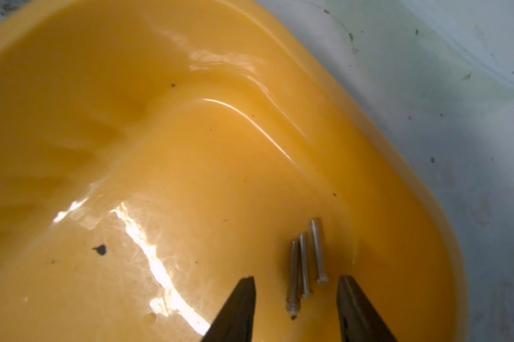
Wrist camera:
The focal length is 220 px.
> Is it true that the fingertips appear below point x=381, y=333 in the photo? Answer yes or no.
No
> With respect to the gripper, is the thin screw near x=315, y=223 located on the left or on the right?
Right
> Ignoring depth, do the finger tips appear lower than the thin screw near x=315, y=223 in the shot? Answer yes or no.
Yes
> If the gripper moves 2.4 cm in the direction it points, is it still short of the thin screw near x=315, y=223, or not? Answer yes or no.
Yes
